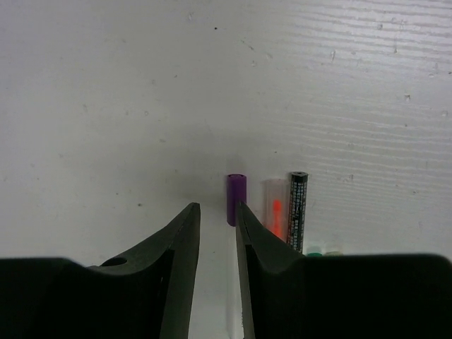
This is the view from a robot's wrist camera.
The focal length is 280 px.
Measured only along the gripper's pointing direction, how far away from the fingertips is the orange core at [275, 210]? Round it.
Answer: Looks like 0.01m.
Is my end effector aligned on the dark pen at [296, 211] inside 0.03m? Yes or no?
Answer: no
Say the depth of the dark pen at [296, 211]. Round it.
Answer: About 0.16m.
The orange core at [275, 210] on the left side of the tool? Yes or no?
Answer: no
